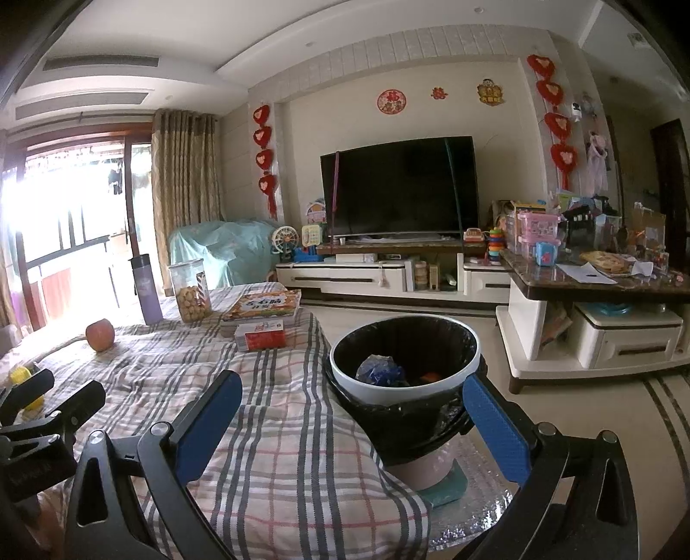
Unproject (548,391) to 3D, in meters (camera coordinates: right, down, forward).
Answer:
(0.787, 0.379, 0.789)

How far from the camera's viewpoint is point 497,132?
4.897 ft

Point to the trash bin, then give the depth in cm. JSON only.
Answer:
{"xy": [468, 366], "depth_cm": 26.5}

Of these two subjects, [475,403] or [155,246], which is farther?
[155,246]

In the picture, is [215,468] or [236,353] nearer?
[215,468]

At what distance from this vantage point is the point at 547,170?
1.343 metres

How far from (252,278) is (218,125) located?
213.2cm

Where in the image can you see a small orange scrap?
(429, 377)

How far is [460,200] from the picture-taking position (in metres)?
1.607

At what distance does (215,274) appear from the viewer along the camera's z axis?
1967mm

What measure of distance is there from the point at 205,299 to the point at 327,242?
168.3 centimetres

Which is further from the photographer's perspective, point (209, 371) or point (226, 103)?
point (226, 103)

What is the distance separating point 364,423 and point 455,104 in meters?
2.217

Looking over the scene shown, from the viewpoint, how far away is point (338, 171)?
1932 mm

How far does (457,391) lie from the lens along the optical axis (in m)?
0.247

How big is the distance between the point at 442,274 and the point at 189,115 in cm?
308.7

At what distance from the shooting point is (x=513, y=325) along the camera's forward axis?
1.143m

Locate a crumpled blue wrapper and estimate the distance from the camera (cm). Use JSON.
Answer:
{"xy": [382, 371], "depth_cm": 29.5}

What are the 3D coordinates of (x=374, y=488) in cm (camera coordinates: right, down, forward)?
(2.0, 16.1, 17.9)

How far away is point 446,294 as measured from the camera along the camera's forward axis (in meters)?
1.713
